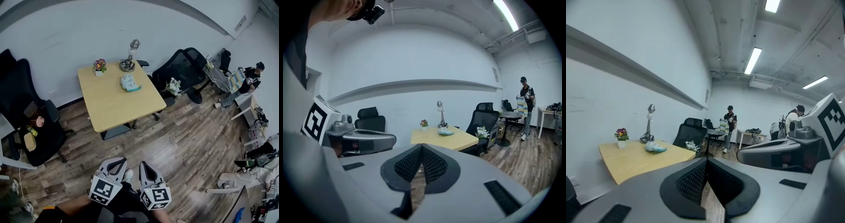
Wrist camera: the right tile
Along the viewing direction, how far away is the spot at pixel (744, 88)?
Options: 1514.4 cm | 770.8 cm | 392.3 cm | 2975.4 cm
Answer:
392.3 cm
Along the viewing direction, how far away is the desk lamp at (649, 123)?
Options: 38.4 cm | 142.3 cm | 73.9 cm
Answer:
73.9 cm
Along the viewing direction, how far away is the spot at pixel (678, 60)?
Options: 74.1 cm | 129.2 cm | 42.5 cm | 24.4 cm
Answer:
129.2 cm
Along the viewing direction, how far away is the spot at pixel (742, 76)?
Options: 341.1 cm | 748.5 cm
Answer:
341.1 cm
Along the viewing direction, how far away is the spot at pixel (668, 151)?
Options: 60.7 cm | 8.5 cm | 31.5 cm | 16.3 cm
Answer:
60.7 cm
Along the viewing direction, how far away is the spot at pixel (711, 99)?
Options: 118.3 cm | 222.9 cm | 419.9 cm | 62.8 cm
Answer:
419.9 cm
